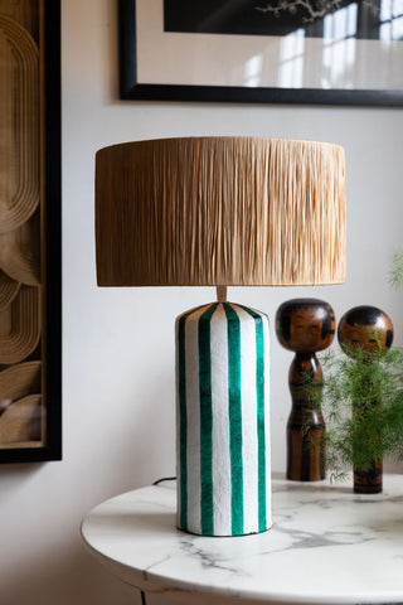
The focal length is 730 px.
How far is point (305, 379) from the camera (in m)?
1.287
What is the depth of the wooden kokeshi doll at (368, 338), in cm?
123.4
